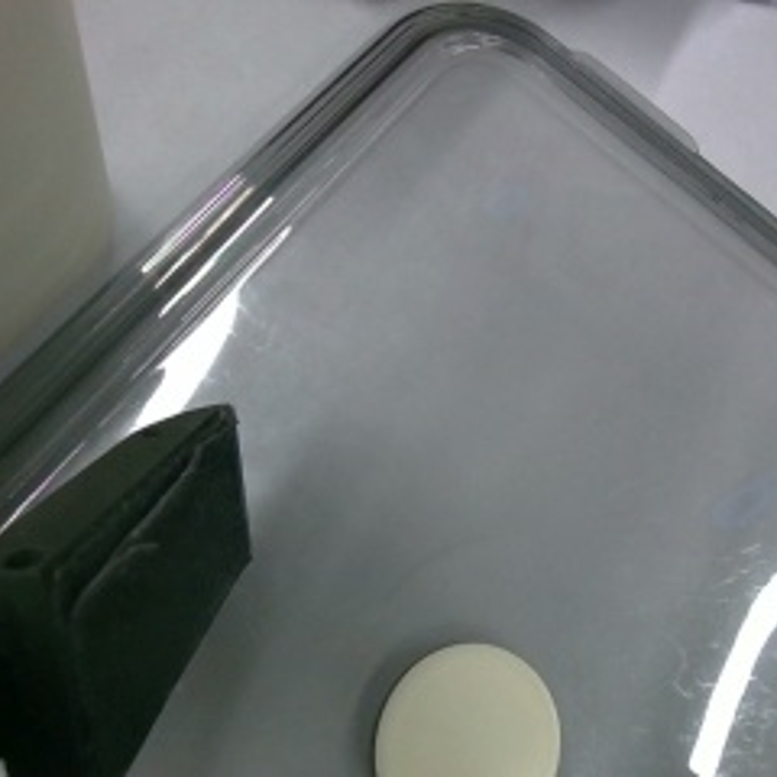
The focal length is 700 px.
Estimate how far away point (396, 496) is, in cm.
14.1
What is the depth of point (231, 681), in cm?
12.3
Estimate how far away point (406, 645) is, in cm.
13.4
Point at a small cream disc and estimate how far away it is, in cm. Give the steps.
Position in the image: (471, 720)
Endpoints: (383, 710), (555, 710)
Size in the image = 555 - 383 = 172 px
Physical size ≈ 3.3 cm
Distance = focal length * physical size / size in the image = 700 * 3.3 / 172 = 13.4 cm
